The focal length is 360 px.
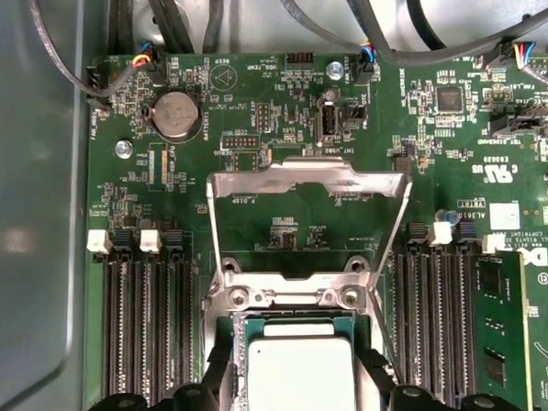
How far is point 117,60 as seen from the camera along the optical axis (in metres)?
0.16

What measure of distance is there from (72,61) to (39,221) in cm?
7.1

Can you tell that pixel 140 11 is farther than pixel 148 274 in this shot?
Yes

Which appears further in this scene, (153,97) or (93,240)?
(153,97)

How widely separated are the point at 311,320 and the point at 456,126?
0.11 m

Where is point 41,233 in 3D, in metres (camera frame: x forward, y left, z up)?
(0.131, 0.086, -0.010)

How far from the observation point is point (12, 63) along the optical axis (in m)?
0.12

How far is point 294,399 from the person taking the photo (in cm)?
13.9

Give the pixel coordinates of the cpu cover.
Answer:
(307, 176)

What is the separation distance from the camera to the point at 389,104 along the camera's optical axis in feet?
0.54

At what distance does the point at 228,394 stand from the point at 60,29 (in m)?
0.15

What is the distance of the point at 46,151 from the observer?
0.13 meters

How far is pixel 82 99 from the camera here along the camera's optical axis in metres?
0.16

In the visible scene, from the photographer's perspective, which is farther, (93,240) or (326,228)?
(326,228)

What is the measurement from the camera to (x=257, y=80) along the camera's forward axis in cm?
16.4

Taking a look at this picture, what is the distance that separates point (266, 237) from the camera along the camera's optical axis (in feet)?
0.52

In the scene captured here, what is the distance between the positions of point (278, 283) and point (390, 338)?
55 millimetres

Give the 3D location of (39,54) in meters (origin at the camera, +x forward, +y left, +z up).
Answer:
(0.130, 0.086, 0.056)
